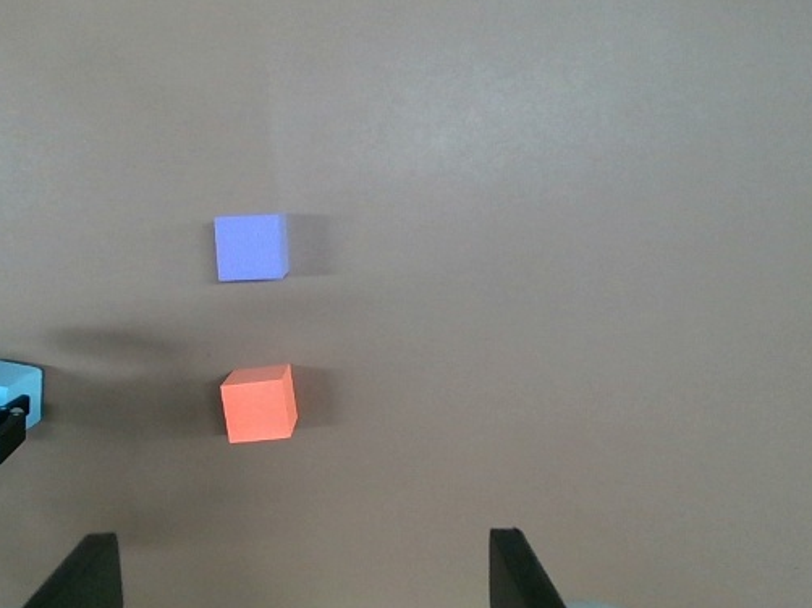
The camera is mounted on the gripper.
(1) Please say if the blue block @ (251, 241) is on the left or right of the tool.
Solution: left
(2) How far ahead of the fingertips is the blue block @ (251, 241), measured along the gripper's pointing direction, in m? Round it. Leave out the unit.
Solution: 0.43
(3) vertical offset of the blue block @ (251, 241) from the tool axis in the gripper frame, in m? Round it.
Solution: up: 0.08
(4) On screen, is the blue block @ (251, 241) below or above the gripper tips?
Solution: above
